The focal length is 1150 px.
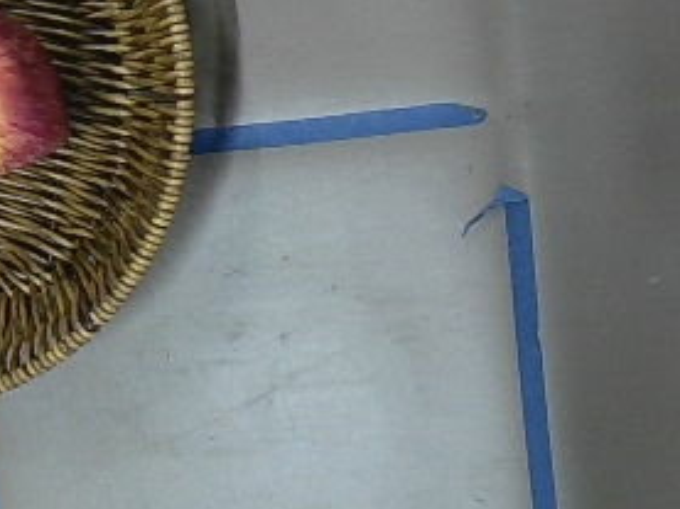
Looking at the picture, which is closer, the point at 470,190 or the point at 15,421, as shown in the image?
the point at 470,190

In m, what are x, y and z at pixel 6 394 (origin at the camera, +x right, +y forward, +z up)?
(-0.137, 0.492, -0.058)

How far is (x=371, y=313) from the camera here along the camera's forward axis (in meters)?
0.46

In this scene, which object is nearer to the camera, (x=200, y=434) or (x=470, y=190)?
(x=470, y=190)

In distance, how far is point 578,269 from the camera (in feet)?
1.47

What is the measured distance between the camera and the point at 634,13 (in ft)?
1.40

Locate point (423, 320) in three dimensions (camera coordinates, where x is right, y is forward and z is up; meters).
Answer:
(0.034, 0.460, -0.027)

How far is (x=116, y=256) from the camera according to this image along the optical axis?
1.455ft

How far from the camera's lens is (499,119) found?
442mm

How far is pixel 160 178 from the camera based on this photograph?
17.13 inches

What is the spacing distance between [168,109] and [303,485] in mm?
163

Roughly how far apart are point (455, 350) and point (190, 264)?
0.368 feet

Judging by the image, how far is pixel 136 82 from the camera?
1.468 feet

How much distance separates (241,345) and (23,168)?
109 mm

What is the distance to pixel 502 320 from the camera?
0.46m

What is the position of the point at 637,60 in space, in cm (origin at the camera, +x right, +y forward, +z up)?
(11.3, 43.0, 7.4)

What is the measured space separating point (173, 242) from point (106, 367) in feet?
0.20

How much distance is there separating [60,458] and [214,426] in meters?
0.07

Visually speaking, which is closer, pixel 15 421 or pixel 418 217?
pixel 418 217

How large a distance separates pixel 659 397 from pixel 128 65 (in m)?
0.24

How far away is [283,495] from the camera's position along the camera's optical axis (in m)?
0.48
